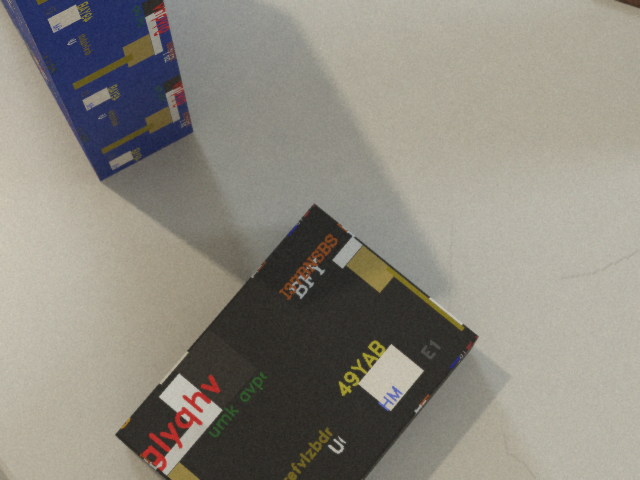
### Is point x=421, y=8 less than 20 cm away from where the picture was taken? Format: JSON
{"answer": false}

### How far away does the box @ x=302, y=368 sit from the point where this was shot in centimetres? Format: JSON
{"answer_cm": 47.8}

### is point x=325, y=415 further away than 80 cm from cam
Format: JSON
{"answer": false}

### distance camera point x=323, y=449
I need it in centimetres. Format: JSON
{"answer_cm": 47.3}

